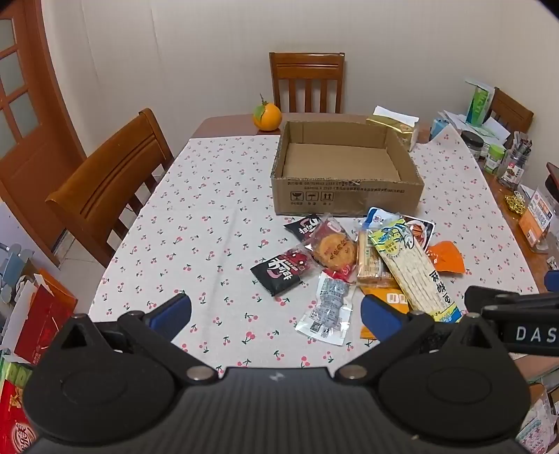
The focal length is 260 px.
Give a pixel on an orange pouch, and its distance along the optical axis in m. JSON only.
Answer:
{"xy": [445, 258], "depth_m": 0.337}

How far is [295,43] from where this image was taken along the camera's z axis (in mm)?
1103

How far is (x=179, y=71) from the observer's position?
1.24 meters

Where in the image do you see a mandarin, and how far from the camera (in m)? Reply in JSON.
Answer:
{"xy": [267, 117], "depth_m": 0.654}

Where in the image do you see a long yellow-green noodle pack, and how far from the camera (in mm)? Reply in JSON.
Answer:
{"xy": [412, 265], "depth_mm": 311}

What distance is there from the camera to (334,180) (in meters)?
0.39

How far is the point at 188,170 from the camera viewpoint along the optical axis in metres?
0.58

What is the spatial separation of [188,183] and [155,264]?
0.22m

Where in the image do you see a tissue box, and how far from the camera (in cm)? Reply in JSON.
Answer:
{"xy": [398, 127], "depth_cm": 57.1}

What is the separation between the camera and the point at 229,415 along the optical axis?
0.04 meters

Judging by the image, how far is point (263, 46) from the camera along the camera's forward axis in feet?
3.70

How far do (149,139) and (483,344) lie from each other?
74.3 cm

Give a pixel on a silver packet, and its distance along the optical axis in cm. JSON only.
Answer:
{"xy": [327, 309], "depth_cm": 31.5}

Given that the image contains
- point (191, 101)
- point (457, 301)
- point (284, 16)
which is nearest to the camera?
point (457, 301)

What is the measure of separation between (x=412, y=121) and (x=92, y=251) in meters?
0.84

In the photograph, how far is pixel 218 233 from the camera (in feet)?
1.42

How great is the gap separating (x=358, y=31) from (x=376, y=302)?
146.6 cm

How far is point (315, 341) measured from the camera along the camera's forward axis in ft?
0.98

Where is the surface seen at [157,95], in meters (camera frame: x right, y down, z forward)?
(-0.751, -0.880, 1.350)

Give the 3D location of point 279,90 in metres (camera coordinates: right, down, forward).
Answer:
(0.015, -0.765, 1.236)

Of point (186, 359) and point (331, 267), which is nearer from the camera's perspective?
point (186, 359)

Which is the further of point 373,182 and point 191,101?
point 191,101

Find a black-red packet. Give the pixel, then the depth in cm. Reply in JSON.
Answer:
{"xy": [280, 272], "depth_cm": 35.2}
